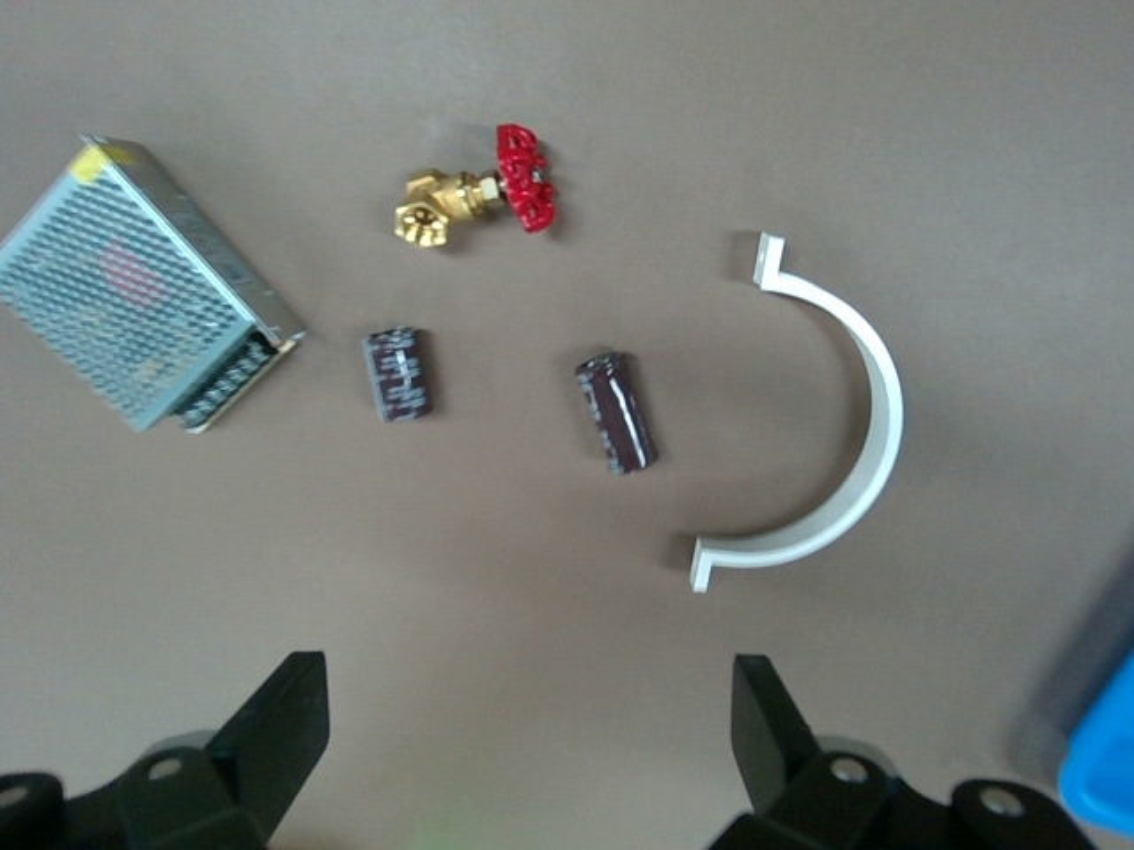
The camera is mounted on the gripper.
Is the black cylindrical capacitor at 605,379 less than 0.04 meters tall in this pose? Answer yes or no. yes
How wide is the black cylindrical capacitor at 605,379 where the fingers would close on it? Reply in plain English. Approximately 0.025 meters.
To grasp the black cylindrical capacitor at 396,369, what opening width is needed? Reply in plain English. Just about 0.028 meters.
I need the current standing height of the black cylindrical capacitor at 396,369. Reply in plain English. I'd say 0.027 meters.
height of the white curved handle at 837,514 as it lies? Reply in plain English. Its top is 0.026 meters up.
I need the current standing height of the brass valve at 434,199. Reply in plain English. I'd say 0.036 meters.
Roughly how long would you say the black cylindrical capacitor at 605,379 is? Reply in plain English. close to 0.066 meters
